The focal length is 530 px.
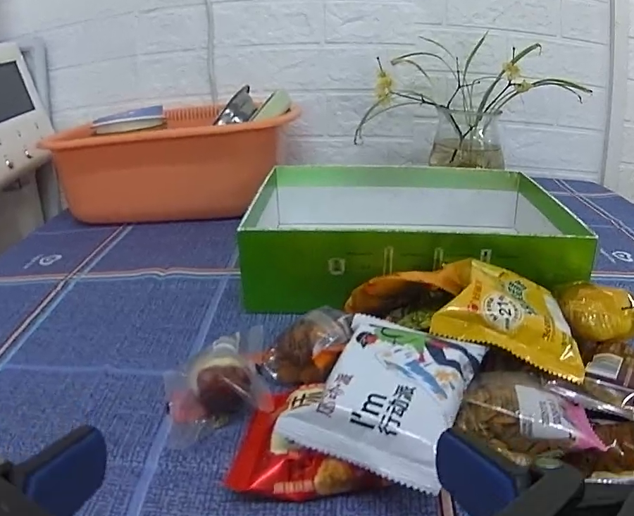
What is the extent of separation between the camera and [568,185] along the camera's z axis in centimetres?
78.5

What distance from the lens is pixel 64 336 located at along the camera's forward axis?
14.71 inches

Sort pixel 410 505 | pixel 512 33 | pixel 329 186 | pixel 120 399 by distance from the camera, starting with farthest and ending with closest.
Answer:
pixel 512 33
pixel 329 186
pixel 120 399
pixel 410 505

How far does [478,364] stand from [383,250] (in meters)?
0.132

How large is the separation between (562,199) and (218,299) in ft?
1.781

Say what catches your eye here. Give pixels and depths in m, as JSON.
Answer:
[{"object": "red packet", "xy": [301, 471], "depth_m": 0.231}, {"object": "orange basin", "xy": [170, 171], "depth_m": 0.574}, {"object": "open green box", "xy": [413, 249], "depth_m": 0.374}, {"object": "white packet", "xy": [382, 400], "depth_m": 0.227}, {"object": "blue checked counter", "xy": [68, 330], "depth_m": 0.382}]

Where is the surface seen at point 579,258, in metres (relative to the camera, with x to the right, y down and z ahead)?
(0.202, -0.003, 0.369)

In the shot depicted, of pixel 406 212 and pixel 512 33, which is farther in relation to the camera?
pixel 512 33

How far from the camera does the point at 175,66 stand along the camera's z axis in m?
0.775

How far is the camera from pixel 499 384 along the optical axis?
25.1 cm

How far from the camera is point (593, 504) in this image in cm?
7.8

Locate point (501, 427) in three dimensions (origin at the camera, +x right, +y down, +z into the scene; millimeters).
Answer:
(91, 81, 236)

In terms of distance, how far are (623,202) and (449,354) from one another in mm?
616

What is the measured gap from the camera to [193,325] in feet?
1.276

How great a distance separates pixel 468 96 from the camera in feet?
2.321

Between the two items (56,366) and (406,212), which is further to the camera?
(406,212)

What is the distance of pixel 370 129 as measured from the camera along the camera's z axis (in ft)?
2.657

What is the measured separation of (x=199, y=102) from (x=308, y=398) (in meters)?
0.667
